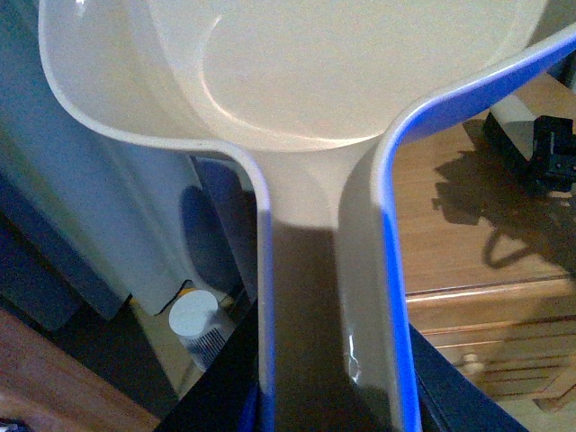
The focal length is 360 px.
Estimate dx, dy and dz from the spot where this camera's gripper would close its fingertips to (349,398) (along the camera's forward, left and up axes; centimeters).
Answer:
(-2.2, -0.5, -1.8)

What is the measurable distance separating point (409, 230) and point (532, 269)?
12.5cm

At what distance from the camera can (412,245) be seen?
1.320 ft

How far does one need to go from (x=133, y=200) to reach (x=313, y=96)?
0.690 metres

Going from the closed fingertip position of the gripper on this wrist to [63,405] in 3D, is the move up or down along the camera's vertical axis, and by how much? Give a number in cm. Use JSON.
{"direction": "down", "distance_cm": 18.0}

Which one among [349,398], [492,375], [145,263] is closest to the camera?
[349,398]

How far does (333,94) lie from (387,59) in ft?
0.087

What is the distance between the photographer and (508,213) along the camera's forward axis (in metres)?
0.407

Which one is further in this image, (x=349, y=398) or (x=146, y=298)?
(x=146, y=298)

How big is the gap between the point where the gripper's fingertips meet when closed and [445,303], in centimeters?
30.5

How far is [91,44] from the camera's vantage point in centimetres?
16.6

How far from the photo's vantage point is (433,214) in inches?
16.81

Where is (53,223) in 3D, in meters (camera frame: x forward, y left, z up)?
(0.744, 0.489, -0.005)

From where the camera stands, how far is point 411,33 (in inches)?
5.88

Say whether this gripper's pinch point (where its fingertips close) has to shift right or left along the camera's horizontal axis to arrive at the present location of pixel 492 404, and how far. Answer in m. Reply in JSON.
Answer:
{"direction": "right", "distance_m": 0.027}

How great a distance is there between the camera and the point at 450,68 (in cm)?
14.2

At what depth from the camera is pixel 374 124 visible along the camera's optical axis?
152mm

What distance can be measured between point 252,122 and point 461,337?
14.76 inches

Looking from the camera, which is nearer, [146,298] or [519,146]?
[519,146]

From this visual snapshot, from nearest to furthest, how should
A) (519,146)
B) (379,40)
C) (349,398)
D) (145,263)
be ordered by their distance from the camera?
1. (349,398)
2. (379,40)
3. (519,146)
4. (145,263)

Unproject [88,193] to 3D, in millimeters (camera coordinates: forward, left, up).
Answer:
(682, 380, 53)

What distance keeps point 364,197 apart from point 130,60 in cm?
16.1

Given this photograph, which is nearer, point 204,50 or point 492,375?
point 204,50

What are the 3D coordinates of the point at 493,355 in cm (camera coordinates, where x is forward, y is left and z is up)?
(45.8, -26.5, -17.4)

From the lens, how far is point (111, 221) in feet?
2.441

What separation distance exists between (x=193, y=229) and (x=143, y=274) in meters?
0.199

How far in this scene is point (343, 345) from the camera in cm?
8.5
